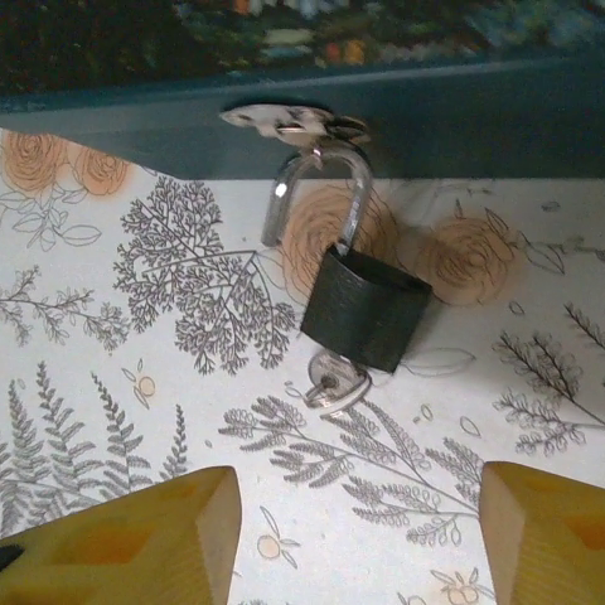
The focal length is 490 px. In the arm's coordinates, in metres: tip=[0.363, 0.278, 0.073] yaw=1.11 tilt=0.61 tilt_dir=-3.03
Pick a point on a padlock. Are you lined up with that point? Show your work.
Padlock: pixel (366, 308)
Going straight down, the gripper lands at: (427, 431)
Error right in the picture ≈ -0.011 m
Error up in the picture ≈ 0.037 m
Picture right, in the arm's axes = (cos(yaw), sin(yaw)) = (cos(1.11), sin(1.11)) = (0.445, 0.896)
Picture up, in the arm's axes = (-sin(yaw), cos(yaw)) = (-0.896, 0.445)
Move = error right × picture right + error up × picture up = -0.011 × (0.445, 0.896) + 0.037 × (-0.896, 0.445) = (-0.038, 0.007) m
New position = tip + move = (0.363, 0.278) + (-0.038, 0.007) = (0.325, 0.285) m
Distance to move = √((-0.038)² + 0.007²) = 0.039 m
Lined up (within 0.02 m)? 0.039 ≥ 0.02, so no
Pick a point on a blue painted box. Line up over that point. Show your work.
Blue painted box: pixel (477, 119)
Going straight down, the gripper lands at: (427, 431)
Error right in the picture ≈ 0.024 m
Error up in the picture ≈ 0.071 m
Picture right, in the arm's axes = (cos(yaw), sin(yaw)) = (cos(1.11), sin(1.11)) = (0.445, 0.896)
Picture up, in the arm's axes = (-sin(yaw), cos(yaw)) = (-0.896, 0.445)
Move = error right × picture right + error up × picture up = 0.024 × (0.445, 0.896) + 0.071 × (-0.896, 0.445) = (-0.053, 0.053) m
New position = tip + move = (0.363, 0.278) + (-0.053, 0.053) = (0.310, 0.331) m
Distance to move = √((-0.053)² + 0.053²) = 0.075 m
Lined up before the move (within 0.02 m)? 0.075 ≥ 0.02, so no
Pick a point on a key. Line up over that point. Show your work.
Key: pixel (332, 380)
Going straight down, the gripper lands at: (427, 431)
Error right in the picture ≈ -0.031 m
Error up in the picture ≈ 0.015 m
Picture right, in the arm's axes = (cos(yaw), sin(yaw)) = (cos(1.11), sin(1.11)) = (0.445, 0.896)
Picture up, in the arm's axes = (-sin(yaw), cos(yaw)) = (-0.896, 0.445)
Move = error right × picture right + error up × picture up = -0.031 × (0.445, 0.896) + 0.015 × (-0.896, 0.445) = (-0.027, -0.021) m
New position = tip + move = (0.363, 0.278) + (-0.027, -0.021) = (0.336, 0.257) m
Distance to move = √((-0.027)² + (-0.021)²) = 0.034 m
Lined up before the move (within 0.02 m)? 0.034 ≥ 0.02, so no
